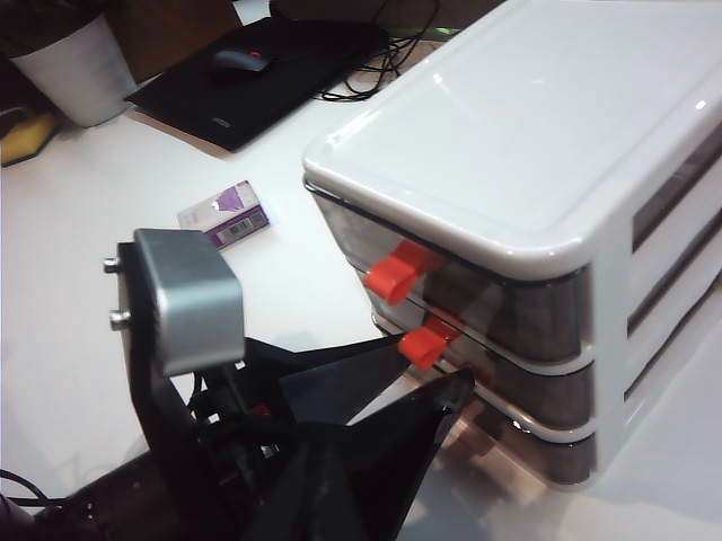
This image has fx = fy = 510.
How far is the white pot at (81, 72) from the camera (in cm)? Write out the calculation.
True size ≈ 13.5 cm
Edge pixels: (46, 95), (123, 58)
Apparent size = √((123 − 46)² + (95 − 58)²) = 85 px
Depth = focal length × true size ÷ apparent size = 510 × 13.5 ÷ 85 = 81.0 cm
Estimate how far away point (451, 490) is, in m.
0.262
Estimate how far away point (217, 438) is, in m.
0.187
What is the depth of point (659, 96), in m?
0.174
